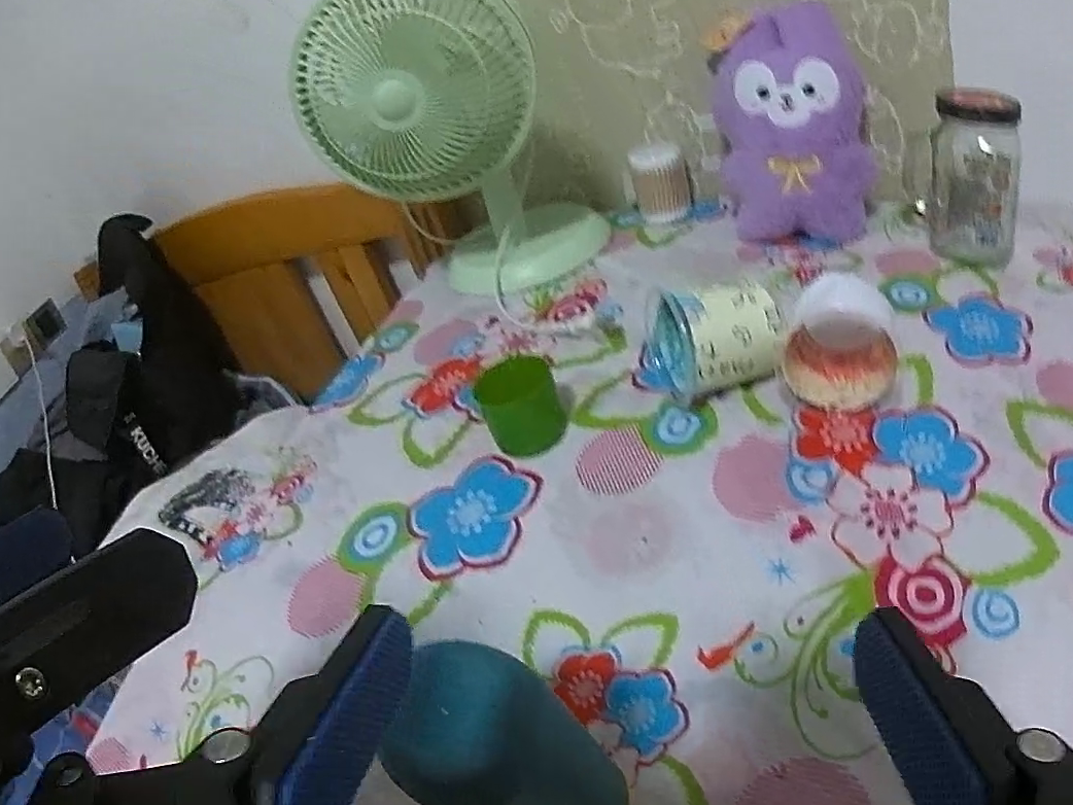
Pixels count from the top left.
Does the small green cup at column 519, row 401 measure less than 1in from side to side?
No.
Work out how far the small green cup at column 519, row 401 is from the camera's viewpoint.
Around 14.7in.
